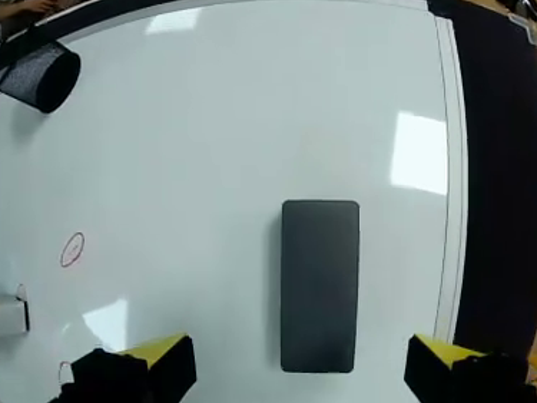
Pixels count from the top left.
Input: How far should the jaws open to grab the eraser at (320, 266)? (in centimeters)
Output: 4.7
